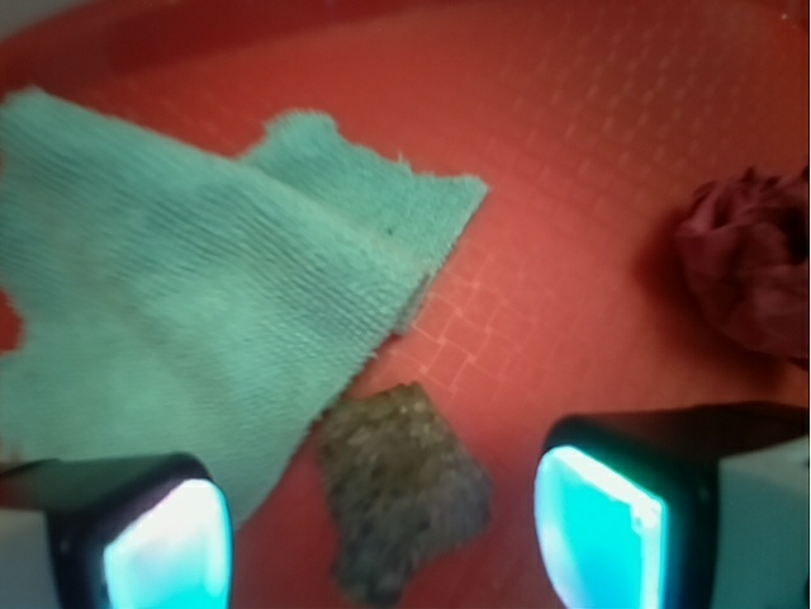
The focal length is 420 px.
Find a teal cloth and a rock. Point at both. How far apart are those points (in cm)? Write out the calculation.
Teal cloth: at (191, 305), depth ≈ 13.2 cm
Rock: at (404, 489), depth ≈ 12.7 cm
Difference across the image ≈ 8.8 cm
Depth difference = 13.2 − 12.7 = 0.5 cm
Total distance = √(difference across the image² + depth difference²) = √(8.8² + 0.5²) = 8.8 cm
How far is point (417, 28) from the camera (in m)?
0.149
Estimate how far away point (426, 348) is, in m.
0.134
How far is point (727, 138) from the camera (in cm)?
14.4
